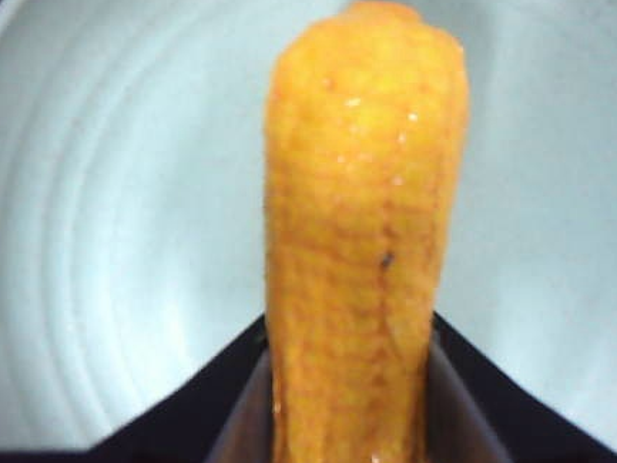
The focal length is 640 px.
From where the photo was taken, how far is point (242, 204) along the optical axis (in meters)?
0.155

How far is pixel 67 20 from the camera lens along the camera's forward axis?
13.6cm

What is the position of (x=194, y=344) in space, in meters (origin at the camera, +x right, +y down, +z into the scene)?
(-0.028, 0.027, 0.161)

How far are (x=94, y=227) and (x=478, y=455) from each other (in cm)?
10.4

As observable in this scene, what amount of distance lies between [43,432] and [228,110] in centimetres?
8.6

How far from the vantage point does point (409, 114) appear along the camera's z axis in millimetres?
96

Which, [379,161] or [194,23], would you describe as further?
[194,23]

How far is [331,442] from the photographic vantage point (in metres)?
0.108

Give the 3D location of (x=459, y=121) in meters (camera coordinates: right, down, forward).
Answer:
(0.025, -0.018, 0.105)

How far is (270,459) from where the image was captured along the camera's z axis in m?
0.120

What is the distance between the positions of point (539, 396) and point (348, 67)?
0.106 metres

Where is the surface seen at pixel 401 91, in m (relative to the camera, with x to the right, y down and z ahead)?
(0.014, -0.021, 0.096)

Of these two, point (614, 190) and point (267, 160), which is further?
point (614, 190)

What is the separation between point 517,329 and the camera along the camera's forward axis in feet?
0.520

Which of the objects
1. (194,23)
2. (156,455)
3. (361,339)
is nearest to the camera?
(156,455)

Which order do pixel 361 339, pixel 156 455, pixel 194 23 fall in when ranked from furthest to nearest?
pixel 194 23, pixel 361 339, pixel 156 455

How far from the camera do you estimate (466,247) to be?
156 mm

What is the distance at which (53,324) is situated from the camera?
157 millimetres

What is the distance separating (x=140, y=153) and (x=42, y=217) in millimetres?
26

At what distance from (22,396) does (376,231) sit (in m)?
0.100

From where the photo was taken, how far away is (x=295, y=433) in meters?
0.111

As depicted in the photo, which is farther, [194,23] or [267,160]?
[194,23]
